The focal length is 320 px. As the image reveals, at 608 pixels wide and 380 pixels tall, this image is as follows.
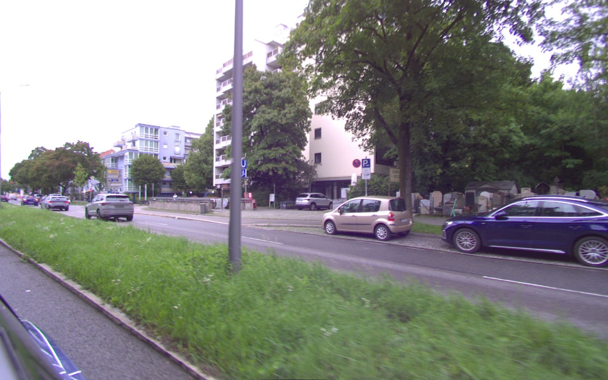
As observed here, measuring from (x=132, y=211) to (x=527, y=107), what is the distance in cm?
2049

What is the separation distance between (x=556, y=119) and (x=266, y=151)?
2323 centimetres

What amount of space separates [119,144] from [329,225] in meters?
77.0

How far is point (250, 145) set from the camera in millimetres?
35958

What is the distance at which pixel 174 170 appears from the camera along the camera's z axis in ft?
225

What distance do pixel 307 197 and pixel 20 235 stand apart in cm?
2143

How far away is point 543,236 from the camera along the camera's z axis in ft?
26.6

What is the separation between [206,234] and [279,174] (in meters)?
20.7

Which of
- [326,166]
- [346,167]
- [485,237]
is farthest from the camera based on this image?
[326,166]

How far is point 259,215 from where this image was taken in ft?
70.1

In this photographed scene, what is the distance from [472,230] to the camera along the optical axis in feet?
31.2

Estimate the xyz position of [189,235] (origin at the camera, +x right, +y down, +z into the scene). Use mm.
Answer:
(-3843, 1592, 11090)

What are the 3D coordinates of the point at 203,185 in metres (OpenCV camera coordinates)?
(-17.47, -0.57, 57.48)

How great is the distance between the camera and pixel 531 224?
27.6ft

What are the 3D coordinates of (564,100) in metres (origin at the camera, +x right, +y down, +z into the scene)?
(18.93, -6.14, 22.52)

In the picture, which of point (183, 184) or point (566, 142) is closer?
point (566, 142)

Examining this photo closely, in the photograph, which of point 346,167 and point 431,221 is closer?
point 431,221

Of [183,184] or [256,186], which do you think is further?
[183,184]

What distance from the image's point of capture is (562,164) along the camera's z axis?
22656mm

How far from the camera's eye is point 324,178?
35.4m

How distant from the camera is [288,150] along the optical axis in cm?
3089

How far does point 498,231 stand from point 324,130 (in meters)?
27.9

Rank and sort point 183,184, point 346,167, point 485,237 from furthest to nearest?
point 183,184, point 346,167, point 485,237
